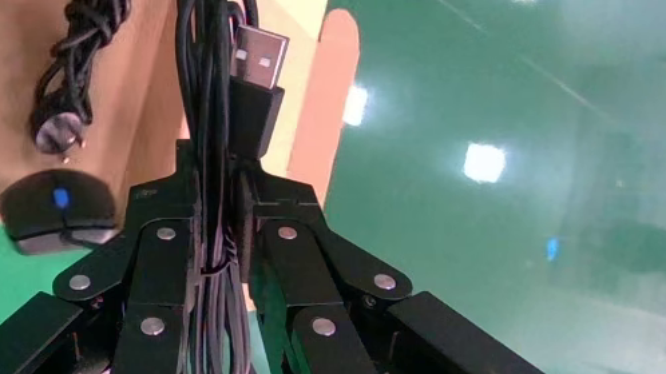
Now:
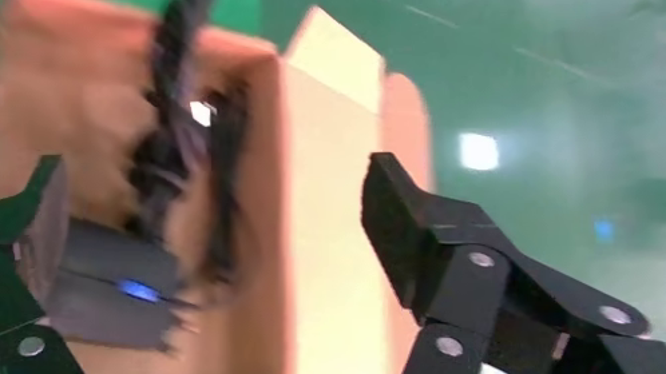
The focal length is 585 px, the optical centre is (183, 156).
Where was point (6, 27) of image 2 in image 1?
out of view
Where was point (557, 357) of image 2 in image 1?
on the gripper
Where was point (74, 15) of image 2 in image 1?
out of view
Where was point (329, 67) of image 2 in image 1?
out of view
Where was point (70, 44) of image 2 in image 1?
out of view
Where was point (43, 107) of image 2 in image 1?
out of view
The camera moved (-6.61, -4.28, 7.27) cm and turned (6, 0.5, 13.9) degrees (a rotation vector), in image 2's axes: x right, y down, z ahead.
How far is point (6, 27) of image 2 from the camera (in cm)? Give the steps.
In image 1: out of view, so can't triangulate
Estimated depth ≈ 31.4 cm
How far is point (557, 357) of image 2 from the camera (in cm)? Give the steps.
In image 1: it moves with the camera, so can't triangulate
Estimated depth ≈ 9.9 cm
